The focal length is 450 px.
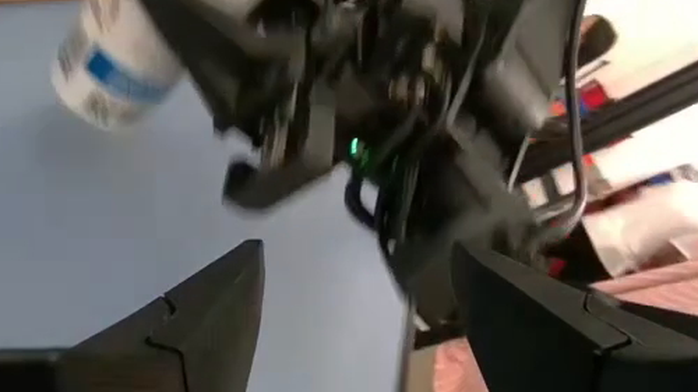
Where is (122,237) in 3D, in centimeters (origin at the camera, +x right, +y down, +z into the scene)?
(-14.0, 2.6, 26.9)

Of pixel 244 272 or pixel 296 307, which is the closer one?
pixel 244 272

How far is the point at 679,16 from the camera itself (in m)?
3.178

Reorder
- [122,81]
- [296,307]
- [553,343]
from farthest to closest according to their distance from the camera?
[296,307] > [122,81] > [553,343]

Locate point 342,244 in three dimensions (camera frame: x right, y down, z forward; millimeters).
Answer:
(-8, 53, 494)

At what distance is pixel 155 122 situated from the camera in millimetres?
339

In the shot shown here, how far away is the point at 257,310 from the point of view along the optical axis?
9.9 centimetres

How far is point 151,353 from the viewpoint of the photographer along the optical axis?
0.055 meters

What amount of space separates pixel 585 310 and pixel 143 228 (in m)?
0.273

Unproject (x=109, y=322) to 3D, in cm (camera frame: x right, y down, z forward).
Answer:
(-13.1, 7.0, 23.9)

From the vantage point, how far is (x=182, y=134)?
1.176 ft

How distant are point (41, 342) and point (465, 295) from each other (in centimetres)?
20.9

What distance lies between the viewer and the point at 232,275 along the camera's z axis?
0.083m

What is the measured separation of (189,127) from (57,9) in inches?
4.95

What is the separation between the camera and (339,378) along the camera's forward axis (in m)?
0.385

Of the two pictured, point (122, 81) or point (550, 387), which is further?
point (122, 81)

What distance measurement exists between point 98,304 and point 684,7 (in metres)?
4.001

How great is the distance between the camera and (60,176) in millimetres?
253

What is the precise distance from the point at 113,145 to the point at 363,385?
29.0cm

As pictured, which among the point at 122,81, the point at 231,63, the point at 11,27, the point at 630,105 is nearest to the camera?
the point at 231,63

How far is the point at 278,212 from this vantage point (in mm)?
420

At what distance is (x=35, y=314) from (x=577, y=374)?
0.237 metres

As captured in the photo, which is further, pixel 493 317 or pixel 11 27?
pixel 11 27
